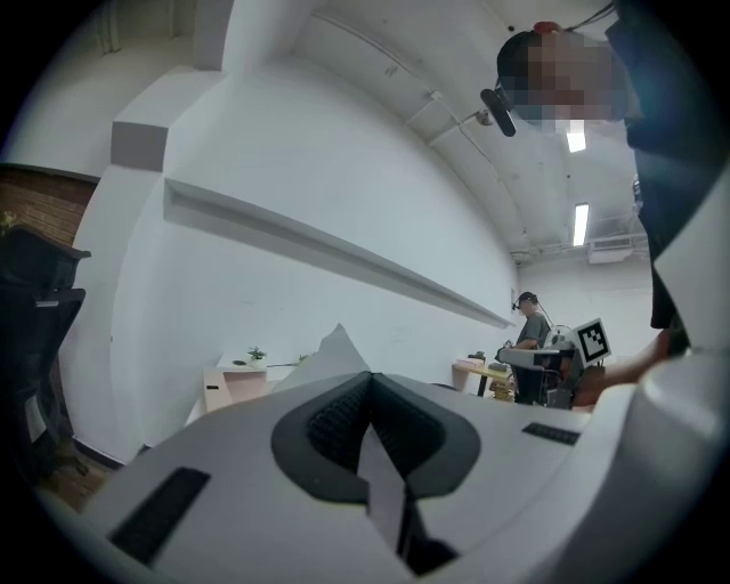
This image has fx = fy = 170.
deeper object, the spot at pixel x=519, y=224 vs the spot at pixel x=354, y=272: The spot at pixel x=519, y=224
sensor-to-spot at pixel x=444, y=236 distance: 1.55 m
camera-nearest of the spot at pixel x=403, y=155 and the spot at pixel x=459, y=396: The spot at pixel x=459, y=396
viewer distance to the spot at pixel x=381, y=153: 1.15 m
